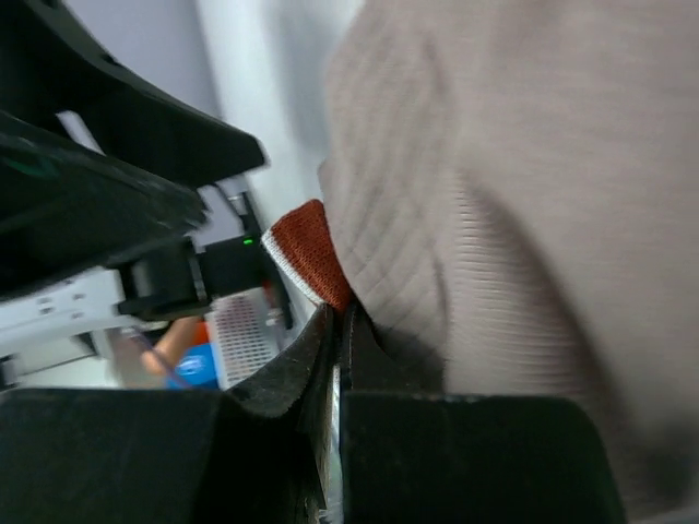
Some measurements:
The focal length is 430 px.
Query: What depth does the camera see the surface at (33,419) at? In cm, please. Digits only.
Result: 3.2
Query: how far away is the surface at (316,188) from the camera in this shot
In cm, please. Digits only.
Result: 19.4
Query: farther from camera: the surface at (139,206) or the surface at (162,421)?
Result: surface at (139,206)
Query: Now determine: the surface at (31,133) or the surface at (518,455), which is farther from the camera?
Result: surface at (31,133)
Query: Estimate the camera's range to the surface at (284,57). In cm, please. Digits only.
Result: 18.3
Query: Using depth, how far is the surface at (316,188) from the surface at (139,206)? In cm, please. Digits only.
Result: 7.9
